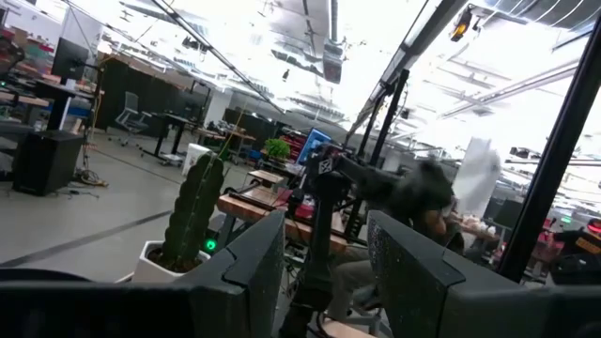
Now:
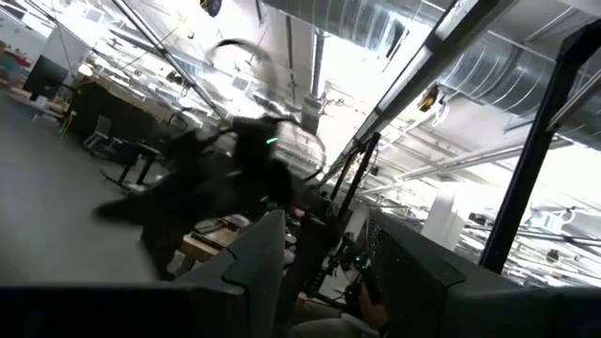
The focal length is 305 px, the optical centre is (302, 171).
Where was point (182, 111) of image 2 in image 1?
[203, 77]
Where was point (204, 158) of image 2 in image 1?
moved
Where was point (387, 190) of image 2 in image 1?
[419, 132]
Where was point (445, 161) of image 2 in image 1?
[482, 94]
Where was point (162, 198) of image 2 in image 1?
moved
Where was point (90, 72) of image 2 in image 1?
[109, 50]
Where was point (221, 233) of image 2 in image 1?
[256, 190]
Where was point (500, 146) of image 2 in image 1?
[546, 70]
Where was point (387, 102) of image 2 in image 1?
[414, 36]
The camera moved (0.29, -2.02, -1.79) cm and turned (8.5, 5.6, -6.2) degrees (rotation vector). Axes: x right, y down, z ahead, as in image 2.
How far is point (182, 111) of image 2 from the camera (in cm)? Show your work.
Match in image 1: (203, 77)
Lens distortion: small
Without the rotation = (203, 77) rotated by (-8.5, -5.6, 6.2) degrees = (182, 111)
Shift in x = 182 − 182 = 0 px, too small to triangulate
Depth by eye ≈ 549.6 cm
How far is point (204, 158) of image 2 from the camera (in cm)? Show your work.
Match in image 1: it moved, so can't triangulate
Depth by eye ≈ 36.1 cm
